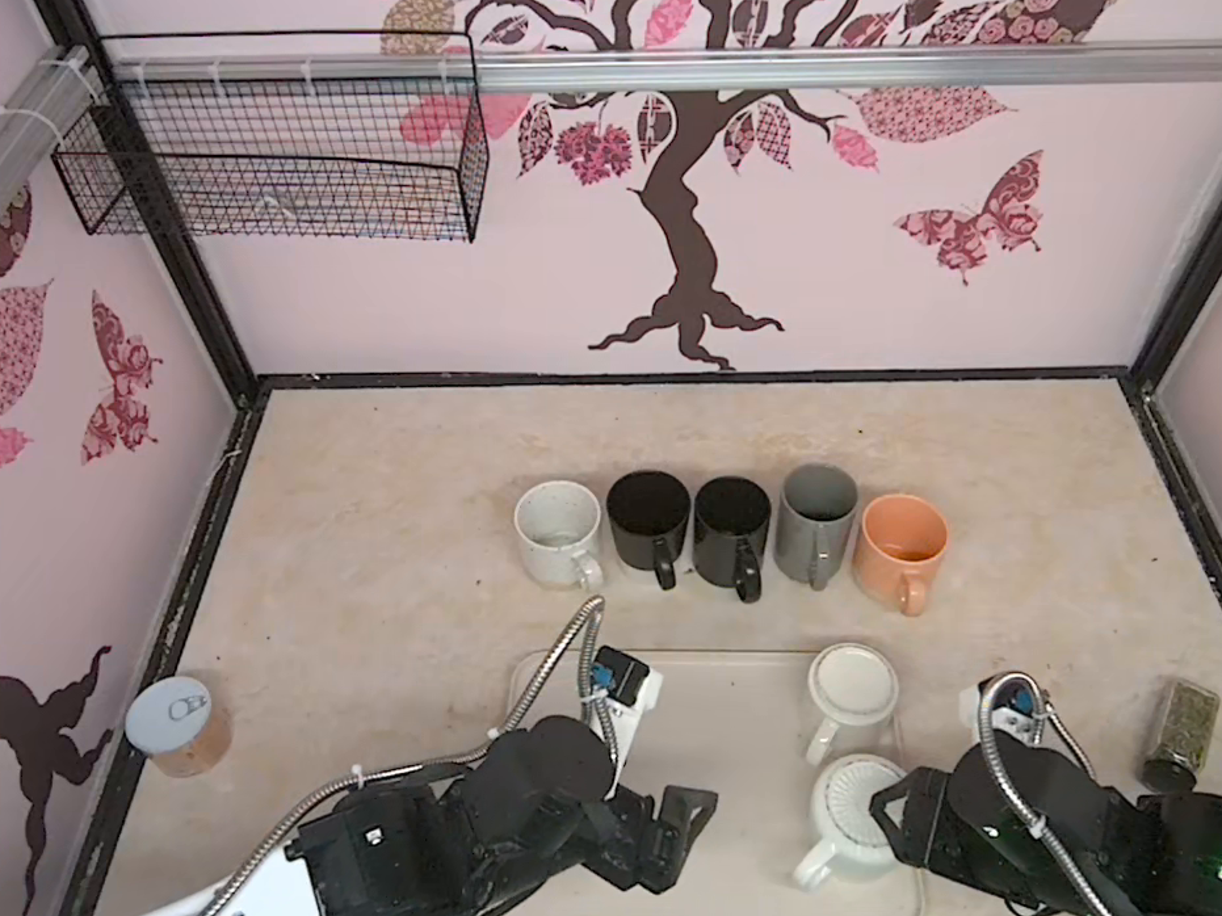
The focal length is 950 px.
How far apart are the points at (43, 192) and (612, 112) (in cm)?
54.1
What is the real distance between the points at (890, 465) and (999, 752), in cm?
64.7
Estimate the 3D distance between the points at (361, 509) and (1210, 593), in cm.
95.3
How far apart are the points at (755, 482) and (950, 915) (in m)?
0.44
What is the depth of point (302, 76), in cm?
92.3
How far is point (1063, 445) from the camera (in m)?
1.18
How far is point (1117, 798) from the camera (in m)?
0.55
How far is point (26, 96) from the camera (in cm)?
83.5
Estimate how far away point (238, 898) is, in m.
0.48
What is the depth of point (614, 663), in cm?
63.4
